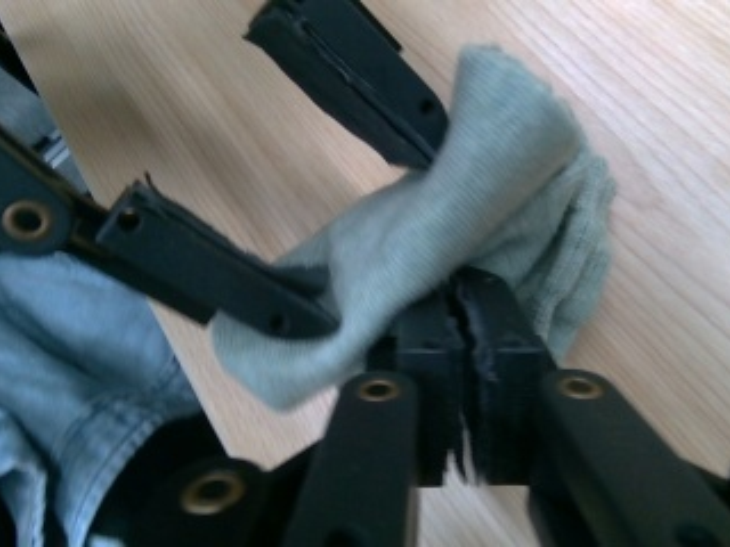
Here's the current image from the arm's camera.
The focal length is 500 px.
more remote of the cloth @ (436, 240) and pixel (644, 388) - pixel (644, 388)
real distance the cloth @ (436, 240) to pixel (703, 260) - 7.2 cm
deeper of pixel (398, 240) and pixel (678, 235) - pixel (678, 235)
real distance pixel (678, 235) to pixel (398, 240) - 7.4 cm
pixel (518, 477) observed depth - 6.3 cm
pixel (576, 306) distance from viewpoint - 9.9 cm
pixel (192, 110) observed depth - 17.4 cm
